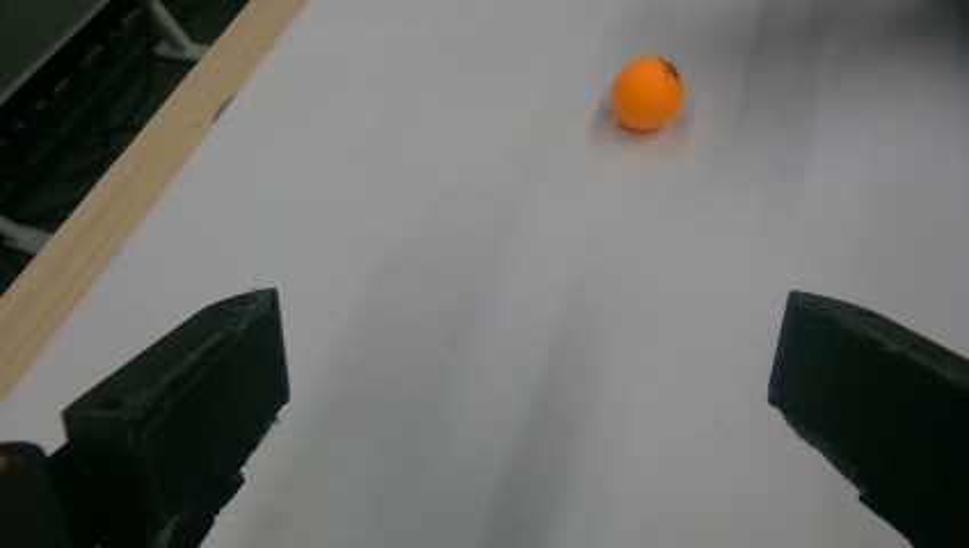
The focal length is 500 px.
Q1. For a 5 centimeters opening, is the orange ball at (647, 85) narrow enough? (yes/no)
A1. yes

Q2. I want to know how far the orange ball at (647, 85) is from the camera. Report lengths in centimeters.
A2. 27.1

